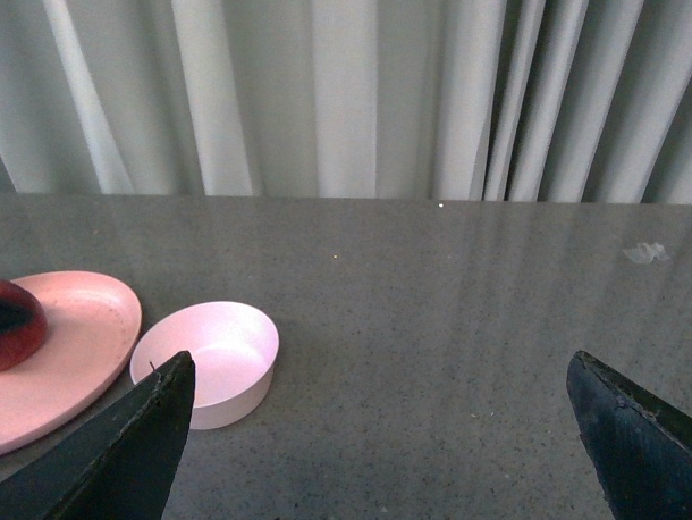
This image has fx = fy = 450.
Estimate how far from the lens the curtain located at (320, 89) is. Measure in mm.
642mm.
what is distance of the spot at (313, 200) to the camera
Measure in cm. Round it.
73cm.
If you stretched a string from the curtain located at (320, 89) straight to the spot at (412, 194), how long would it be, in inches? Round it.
9in.
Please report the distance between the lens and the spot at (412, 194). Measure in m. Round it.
0.73m.
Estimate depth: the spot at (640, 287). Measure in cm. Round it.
53cm.
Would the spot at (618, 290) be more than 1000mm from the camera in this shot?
No.
